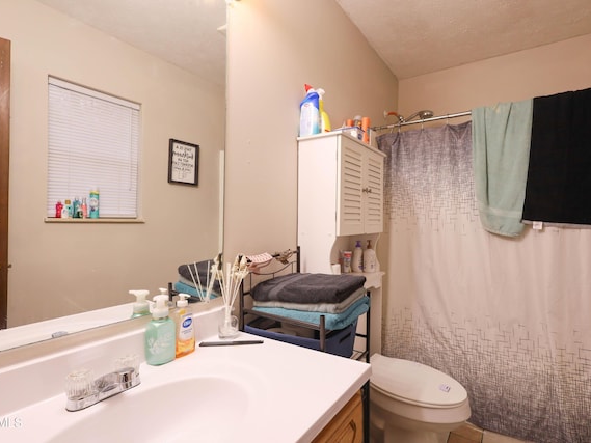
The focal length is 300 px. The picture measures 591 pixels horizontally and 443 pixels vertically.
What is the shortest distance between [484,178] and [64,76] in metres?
1.90

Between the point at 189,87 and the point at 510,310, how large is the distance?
1980 millimetres

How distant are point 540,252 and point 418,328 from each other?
824 mm

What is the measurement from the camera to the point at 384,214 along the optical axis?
6.79 ft

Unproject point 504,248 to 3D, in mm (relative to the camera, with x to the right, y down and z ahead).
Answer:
(1217, 158, 1715)

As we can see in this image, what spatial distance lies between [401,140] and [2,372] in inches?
82.2

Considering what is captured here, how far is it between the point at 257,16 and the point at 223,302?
3.49 feet

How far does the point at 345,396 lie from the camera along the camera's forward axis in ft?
2.08

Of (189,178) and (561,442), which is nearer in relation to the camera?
(189,178)

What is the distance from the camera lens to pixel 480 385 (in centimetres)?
174

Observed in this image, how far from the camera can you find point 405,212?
199 centimetres

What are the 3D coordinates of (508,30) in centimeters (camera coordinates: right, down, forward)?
(134, -120, 185)

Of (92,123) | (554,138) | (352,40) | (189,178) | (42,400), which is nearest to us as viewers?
(42,400)

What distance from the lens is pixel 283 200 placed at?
1.27 meters

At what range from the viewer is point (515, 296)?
168 cm

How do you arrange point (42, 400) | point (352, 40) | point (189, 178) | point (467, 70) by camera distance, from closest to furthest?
1. point (42, 400)
2. point (189, 178)
3. point (352, 40)
4. point (467, 70)

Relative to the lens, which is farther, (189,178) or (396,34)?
(396,34)

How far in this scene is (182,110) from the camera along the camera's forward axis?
92cm

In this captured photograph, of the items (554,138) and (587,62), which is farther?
(587,62)

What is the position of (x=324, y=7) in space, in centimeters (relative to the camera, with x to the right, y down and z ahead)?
(15, -111, 155)

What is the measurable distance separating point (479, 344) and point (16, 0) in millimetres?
2346

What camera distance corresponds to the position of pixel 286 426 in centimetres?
52

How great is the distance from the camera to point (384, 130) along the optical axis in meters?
2.26
